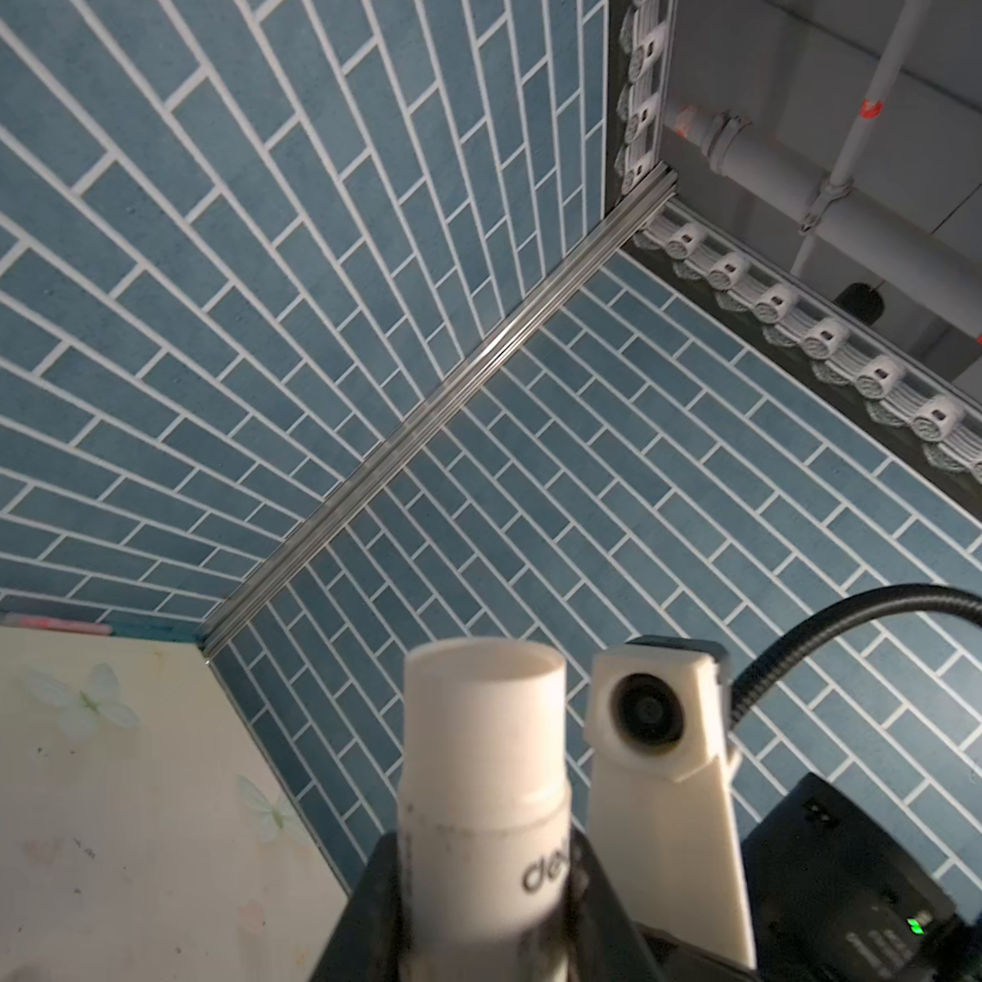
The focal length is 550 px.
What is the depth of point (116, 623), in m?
0.69
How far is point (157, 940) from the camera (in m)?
0.43
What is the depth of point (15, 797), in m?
0.42
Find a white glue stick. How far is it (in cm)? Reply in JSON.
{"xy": [485, 786], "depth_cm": 6.9}
